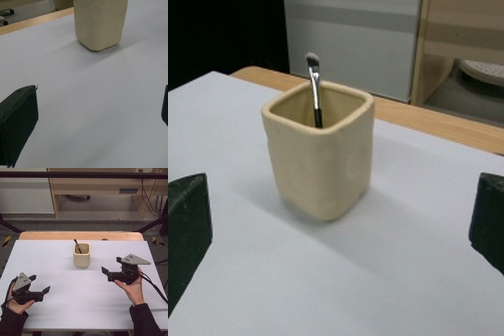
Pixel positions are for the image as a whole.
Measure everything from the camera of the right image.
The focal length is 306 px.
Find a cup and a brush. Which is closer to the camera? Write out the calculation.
Cup: pixel (319, 150), depth ≈ 23.5 cm
Brush: pixel (315, 84), depth ≈ 29.0 cm
Depths: 23.5 < 29.0
Closer: cup
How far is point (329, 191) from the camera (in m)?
0.26
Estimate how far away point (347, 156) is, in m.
0.25
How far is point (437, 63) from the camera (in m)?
1.60
